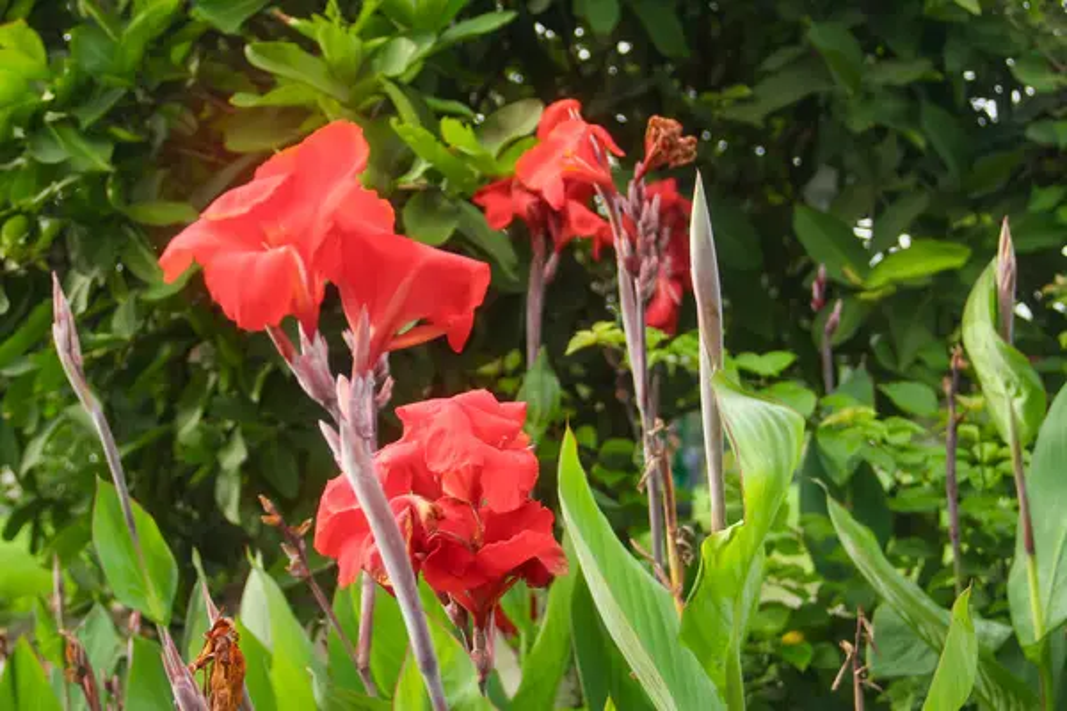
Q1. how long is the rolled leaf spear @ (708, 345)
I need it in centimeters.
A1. It measures roughly 20.7 cm.

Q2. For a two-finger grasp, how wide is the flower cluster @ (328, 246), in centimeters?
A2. My estimate is 16.4 cm.

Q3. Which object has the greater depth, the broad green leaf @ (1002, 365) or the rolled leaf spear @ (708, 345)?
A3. The broad green leaf is further.

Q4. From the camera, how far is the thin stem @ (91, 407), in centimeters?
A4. 117.6 cm, roughly.

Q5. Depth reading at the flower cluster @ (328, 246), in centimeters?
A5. 104.0 cm or so.

